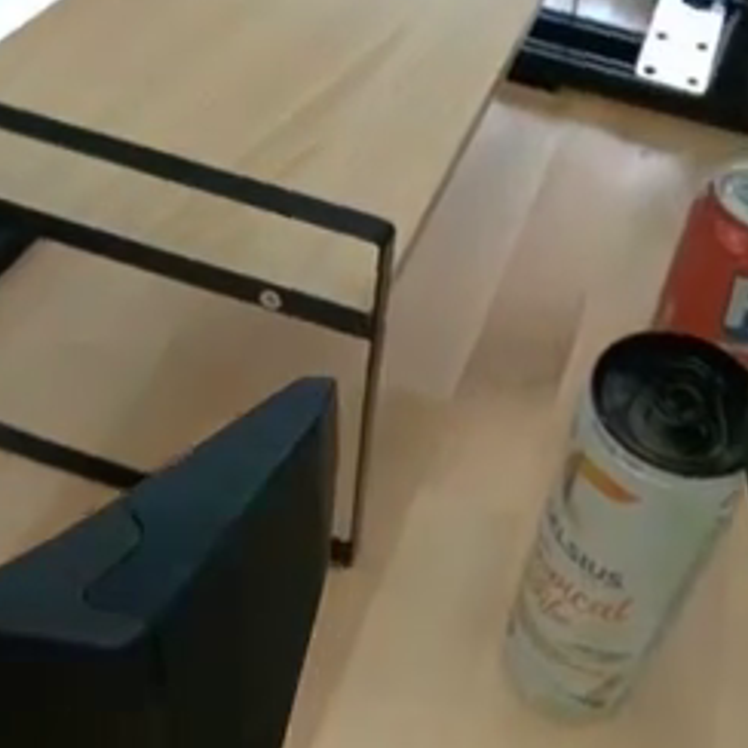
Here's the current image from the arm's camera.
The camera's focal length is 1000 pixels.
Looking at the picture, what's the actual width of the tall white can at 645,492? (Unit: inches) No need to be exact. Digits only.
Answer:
2
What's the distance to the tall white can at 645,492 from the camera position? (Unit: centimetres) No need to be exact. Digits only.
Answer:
28
